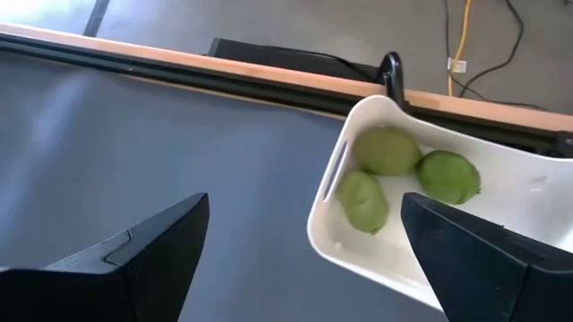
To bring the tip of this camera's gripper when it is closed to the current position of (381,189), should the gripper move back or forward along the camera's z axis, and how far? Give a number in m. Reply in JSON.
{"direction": "forward", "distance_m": 0.197}

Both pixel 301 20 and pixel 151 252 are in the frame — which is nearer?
pixel 151 252

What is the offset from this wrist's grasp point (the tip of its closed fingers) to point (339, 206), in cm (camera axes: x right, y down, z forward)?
(4.5, 2.9, 19.6)

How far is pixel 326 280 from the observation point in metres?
0.30

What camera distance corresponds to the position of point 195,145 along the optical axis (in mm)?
356

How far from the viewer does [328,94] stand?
1.125 ft

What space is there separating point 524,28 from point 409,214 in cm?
167.5

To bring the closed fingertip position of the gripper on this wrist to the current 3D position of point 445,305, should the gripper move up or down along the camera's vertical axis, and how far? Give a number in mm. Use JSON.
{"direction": "down", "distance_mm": 24}

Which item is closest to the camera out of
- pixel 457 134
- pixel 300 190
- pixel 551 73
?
pixel 457 134

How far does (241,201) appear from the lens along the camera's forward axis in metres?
0.33

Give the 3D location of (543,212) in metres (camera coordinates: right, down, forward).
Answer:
(0.235, 0.047, 0.262)

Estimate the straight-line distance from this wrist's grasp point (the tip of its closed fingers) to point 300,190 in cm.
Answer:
21.9

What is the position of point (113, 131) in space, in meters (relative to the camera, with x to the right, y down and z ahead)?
(-0.227, -0.040, 0.375)

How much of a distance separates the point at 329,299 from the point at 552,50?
5.231 ft

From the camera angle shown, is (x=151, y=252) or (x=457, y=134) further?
(x=457, y=134)

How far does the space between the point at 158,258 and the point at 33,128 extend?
45.6 centimetres

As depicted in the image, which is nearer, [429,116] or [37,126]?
[429,116]

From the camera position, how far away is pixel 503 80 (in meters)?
1.24

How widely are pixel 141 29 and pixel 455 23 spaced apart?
1528 millimetres

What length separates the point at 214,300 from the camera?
0.31 metres

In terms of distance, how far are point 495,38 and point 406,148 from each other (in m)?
1.42

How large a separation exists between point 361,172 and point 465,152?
0.10 m

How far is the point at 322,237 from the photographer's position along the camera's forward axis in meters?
0.28

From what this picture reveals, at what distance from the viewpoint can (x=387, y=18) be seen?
1.34 m

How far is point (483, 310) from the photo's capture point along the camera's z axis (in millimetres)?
70

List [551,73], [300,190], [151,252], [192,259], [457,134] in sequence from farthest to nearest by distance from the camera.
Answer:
[551,73] → [300,190] → [457,134] → [192,259] → [151,252]

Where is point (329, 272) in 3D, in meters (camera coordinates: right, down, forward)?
(0.045, 0.117, 0.305)
